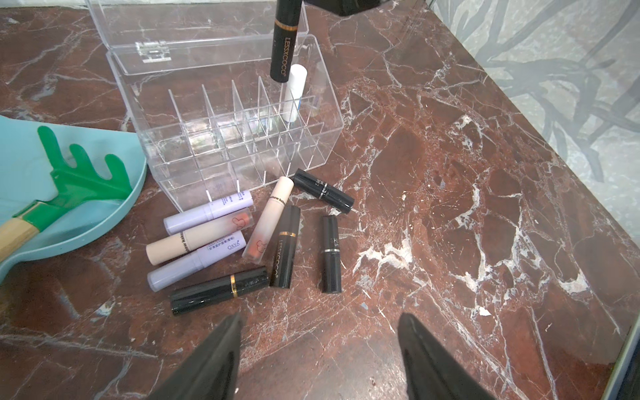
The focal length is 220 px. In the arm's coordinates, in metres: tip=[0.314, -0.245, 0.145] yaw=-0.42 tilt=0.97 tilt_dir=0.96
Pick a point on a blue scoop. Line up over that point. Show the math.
Blue scoop: pixel (97, 225)
Going straight down, the gripper lands at: (280, 323)
Error right in the picture ≈ -0.156 m
Error up in the picture ≈ 0.066 m
Picture right, in the arm's axes = (cos(yaw), sin(yaw)) = (cos(-0.42), sin(-0.42)) = (0.913, -0.408)
Picture up, in the arm's axes = (-sin(yaw), cos(yaw)) = (0.408, 0.913)
Move = error right × picture right + error up × picture up = -0.156 × (0.913, -0.408) + 0.066 × (0.408, 0.913) = (-0.115, 0.124) m
Goal = tip + move = (0.314, -0.245) + (-0.115, 0.124) = (0.199, -0.121) m
Length of the move = √((-0.115)² + 0.124²) = 0.169 m
Lined up before moving (within 0.02 m)? 0.169 ≥ 0.02, so no
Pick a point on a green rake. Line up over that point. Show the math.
Green rake: pixel (79, 180)
Going straight down, the gripper lands at: (280, 323)
Error right in the picture ≈ -0.191 m
Error up in the picture ≈ 0.107 m
Picture right, in the arm's axes = (cos(yaw), sin(yaw)) = (cos(-0.42), sin(-0.42)) = (0.913, -0.408)
Picture up, in the arm's axes = (-sin(yaw), cos(yaw)) = (0.408, 0.913)
Move = error right × picture right + error up × picture up = -0.191 × (0.913, -0.408) + 0.107 × (0.408, 0.913) = (-0.131, 0.176) m
Goal = tip + move = (0.314, -0.245) + (-0.131, 0.176) = (0.183, -0.069) m
Length of the move = √((-0.131)² + 0.176²) = 0.219 m
Lined up before moving (within 0.02 m)? 0.219 ≥ 0.02, so no
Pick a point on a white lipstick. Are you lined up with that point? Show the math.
White lipstick: pixel (294, 94)
Going straight down, the gripper lands at: (280, 323)
Error right in the picture ≈ -0.008 m, ignoring height (the point only appears right of the landing spot because of the viewpoint)
Error up in the picture ≈ 0.228 m
Picture right, in the arm's axes = (cos(yaw), sin(yaw)) = (cos(-0.42), sin(-0.42)) = (0.913, -0.408)
Picture up, in the arm's axes = (-sin(yaw), cos(yaw)) = (0.408, 0.913)
Move = error right × picture right + error up × picture up = -0.008 × (0.913, -0.408) + 0.228 × (0.408, 0.913) = (0.086, 0.211) m
Goal = tip + move = (0.314, -0.245) + (0.086, 0.211) = (0.400, -0.034) m
Length of the move = √(0.086² + 0.211²) = 0.228 m
Lined up (within 0.02 m)? 0.228 ≥ 0.02, so no
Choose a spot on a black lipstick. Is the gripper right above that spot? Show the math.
Black lipstick: pixel (284, 37)
Going straight down, the gripper lands at: (280, 323)
Error right in the picture ≈ -0.028 m
Error up in the picture ≈ 0.208 m
Picture right, in the arm's axes = (cos(yaw), sin(yaw)) = (cos(-0.42), sin(-0.42)) = (0.913, -0.408)
Picture up, in the arm's axes = (-sin(yaw), cos(yaw)) = (0.408, 0.913)
Move = error right × picture right + error up × picture up = -0.028 × (0.913, -0.408) + 0.208 × (0.408, 0.913) = (0.059, 0.201) m
Goal = tip + move = (0.314, -0.245) + (0.059, 0.201) = (0.373, -0.044) m
Length of the move = √(0.059² + 0.201²) = 0.209 m
Lined up (within 0.02 m)? 0.209 ≥ 0.02, so no
